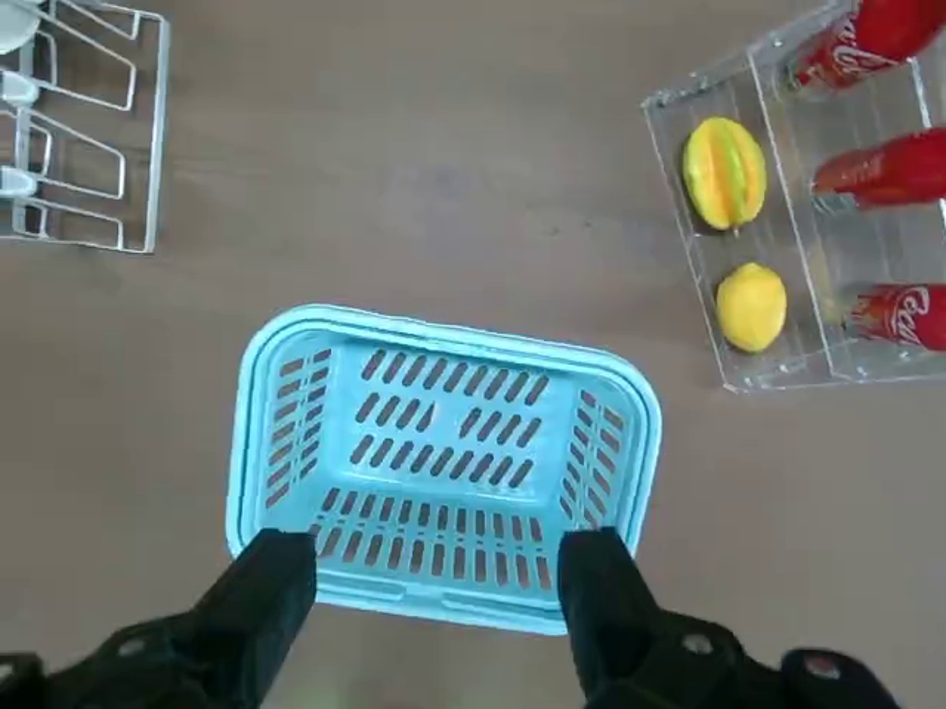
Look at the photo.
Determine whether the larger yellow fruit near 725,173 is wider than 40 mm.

Yes.

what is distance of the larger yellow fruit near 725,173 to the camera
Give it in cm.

52.3 cm.

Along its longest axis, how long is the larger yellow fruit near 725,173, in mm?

103 mm.

